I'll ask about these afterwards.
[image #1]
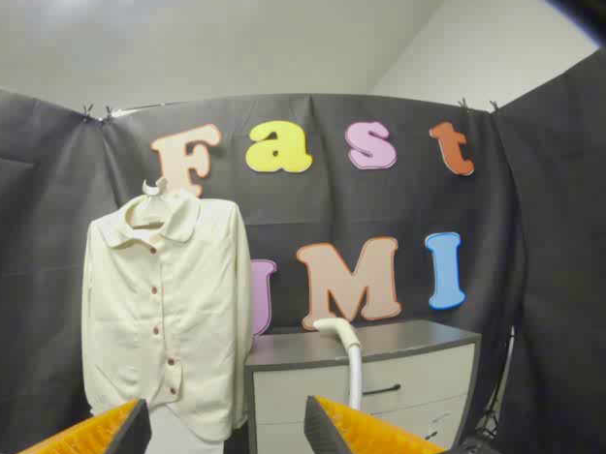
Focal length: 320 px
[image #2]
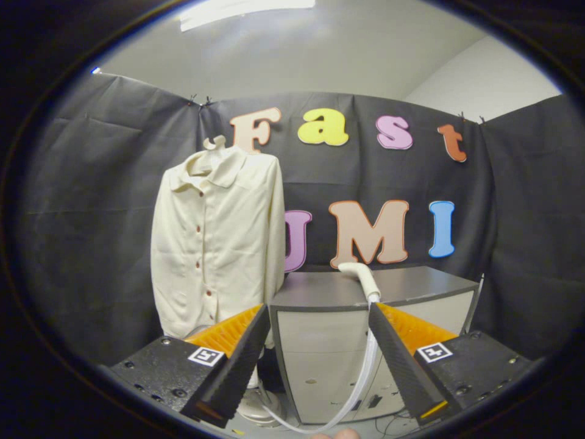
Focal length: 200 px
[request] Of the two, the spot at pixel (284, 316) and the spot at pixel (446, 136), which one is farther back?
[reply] the spot at pixel (446, 136)
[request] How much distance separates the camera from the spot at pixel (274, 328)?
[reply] around 379mm
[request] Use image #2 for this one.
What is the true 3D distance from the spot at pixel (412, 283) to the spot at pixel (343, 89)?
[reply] around 1650mm
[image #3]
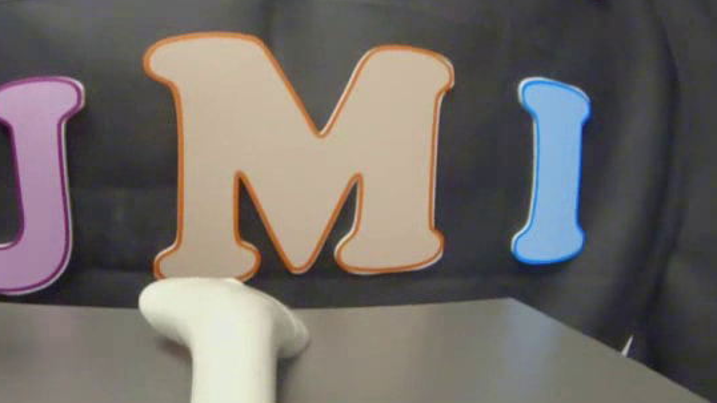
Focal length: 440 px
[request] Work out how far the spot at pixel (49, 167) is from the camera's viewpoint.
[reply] around 378mm
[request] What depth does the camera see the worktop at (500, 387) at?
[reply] around 244mm
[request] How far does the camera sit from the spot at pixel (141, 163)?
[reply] around 412mm
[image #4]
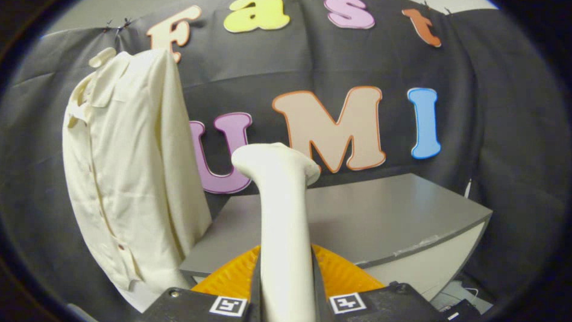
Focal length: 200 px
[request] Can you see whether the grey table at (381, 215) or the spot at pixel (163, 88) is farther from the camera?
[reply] the grey table at (381, 215)
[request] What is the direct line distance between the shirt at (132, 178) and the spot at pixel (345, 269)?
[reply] around 305mm
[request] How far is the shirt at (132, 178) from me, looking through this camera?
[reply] around 233mm
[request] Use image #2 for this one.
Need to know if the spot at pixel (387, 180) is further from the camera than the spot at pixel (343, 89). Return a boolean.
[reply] false
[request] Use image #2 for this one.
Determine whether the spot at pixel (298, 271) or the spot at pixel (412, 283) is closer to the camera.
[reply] the spot at pixel (412, 283)
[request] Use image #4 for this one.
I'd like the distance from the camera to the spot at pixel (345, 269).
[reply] around 97mm
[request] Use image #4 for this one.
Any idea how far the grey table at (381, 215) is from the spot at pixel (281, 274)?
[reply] around 278mm
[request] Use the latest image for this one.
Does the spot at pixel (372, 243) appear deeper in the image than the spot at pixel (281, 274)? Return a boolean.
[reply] true
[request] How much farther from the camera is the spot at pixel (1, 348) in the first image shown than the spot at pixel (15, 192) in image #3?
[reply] 87mm
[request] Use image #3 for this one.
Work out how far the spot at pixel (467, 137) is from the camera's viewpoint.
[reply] around 545mm
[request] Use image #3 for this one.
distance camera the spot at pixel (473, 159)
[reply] around 550mm
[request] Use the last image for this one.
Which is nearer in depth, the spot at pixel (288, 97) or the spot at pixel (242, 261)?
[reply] the spot at pixel (242, 261)
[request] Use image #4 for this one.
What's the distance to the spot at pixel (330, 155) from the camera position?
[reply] around 600mm
